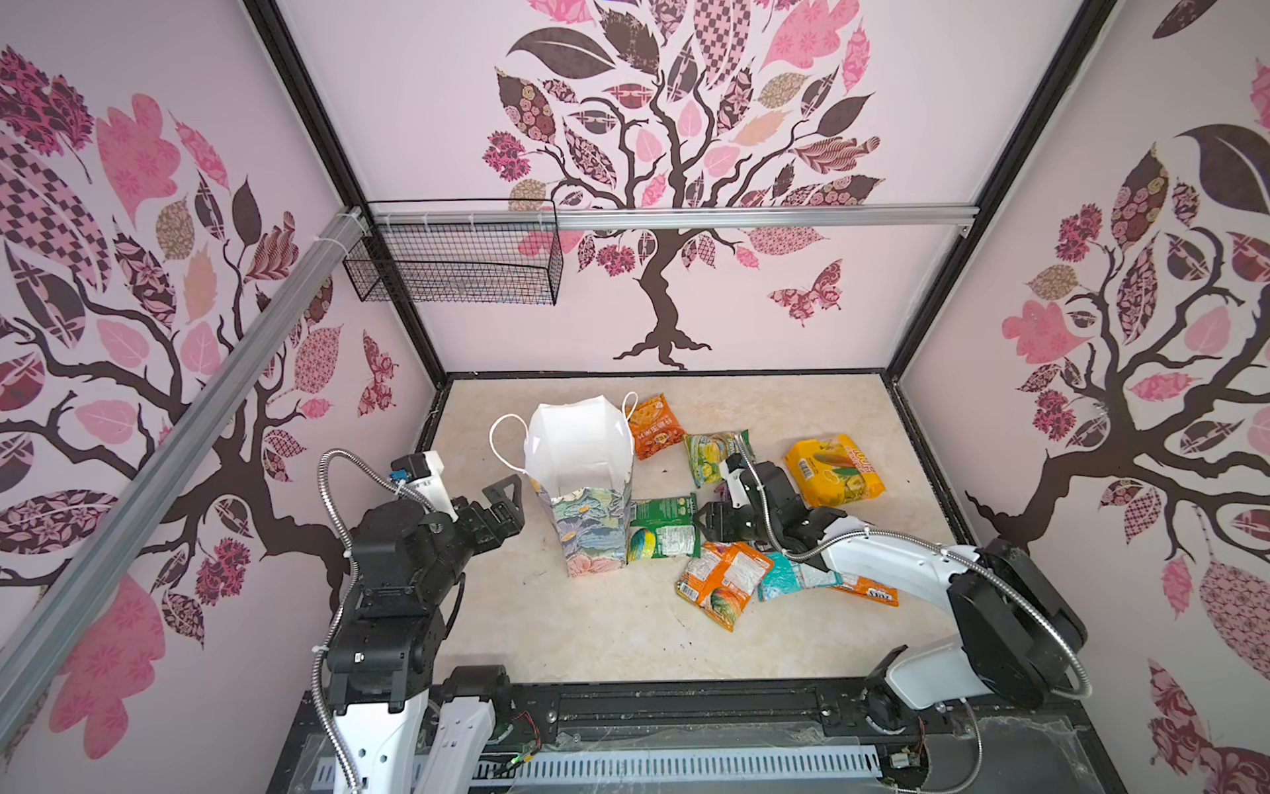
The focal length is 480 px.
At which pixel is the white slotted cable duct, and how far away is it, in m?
(844, 758), 0.721 m
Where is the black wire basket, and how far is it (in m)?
(491, 263), 0.814 m
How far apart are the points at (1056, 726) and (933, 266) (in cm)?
87.9
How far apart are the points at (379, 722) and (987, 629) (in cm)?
54.1
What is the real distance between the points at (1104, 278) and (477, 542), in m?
0.958
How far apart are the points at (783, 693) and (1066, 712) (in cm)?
44.4
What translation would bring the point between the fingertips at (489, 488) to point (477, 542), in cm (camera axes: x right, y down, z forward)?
1.5, 5.2, -8.7
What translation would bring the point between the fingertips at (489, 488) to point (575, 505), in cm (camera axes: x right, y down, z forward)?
11.0, 3.4, 6.4
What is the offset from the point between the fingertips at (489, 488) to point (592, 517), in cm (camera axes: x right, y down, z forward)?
13.1, 6.3, 10.8
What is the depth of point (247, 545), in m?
0.673
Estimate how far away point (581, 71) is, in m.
0.763
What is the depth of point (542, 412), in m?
0.827
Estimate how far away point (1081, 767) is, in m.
0.712
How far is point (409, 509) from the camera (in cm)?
47.3
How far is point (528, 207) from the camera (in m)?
0.937
